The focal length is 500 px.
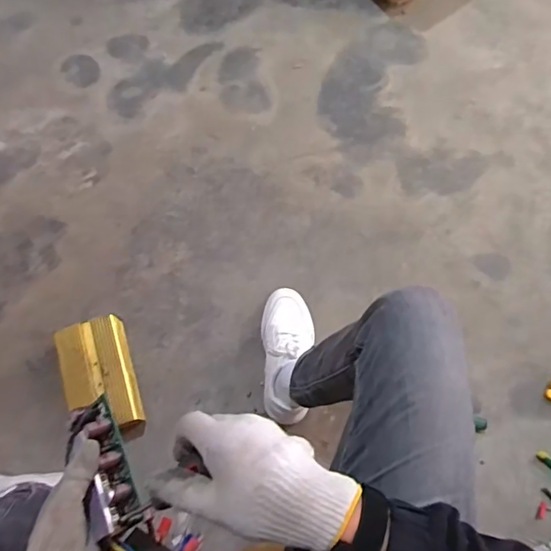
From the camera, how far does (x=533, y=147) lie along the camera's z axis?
116.5 cm

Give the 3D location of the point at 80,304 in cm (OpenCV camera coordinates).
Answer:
(-40.7, 6.1, 104.0)

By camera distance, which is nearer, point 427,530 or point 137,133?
point 427,530

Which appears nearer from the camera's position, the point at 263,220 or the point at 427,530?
the point at 427,530

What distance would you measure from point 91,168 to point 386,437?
93.7 cm

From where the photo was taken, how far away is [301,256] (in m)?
1.060

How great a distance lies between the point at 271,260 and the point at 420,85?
0.593 m

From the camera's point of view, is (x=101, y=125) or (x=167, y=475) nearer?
(x=167, y=475)

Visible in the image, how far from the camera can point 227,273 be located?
1.040 m

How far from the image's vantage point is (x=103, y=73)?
123.3 centimetres

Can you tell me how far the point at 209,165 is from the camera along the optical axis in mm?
1140

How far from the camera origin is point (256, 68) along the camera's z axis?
1.225 meters

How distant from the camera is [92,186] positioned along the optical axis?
1137 millimetres

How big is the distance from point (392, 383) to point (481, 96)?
957mm

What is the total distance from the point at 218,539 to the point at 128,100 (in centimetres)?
97.7

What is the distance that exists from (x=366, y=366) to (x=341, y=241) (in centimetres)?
53.0

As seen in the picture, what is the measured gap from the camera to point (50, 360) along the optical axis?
3.300 feet

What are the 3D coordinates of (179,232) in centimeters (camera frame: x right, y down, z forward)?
(-20.8, -9.3, 107.7)

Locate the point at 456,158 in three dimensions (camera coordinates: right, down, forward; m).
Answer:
(0.424, -0.275, 1.168)

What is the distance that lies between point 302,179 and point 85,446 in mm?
741

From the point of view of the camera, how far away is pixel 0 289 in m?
1.034

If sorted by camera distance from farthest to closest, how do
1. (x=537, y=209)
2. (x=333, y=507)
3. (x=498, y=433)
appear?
(x=537, y=209) > (x=498, y=433) > (x=333, y=507)

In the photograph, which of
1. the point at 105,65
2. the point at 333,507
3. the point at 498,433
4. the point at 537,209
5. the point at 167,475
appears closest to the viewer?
the point at 333,507
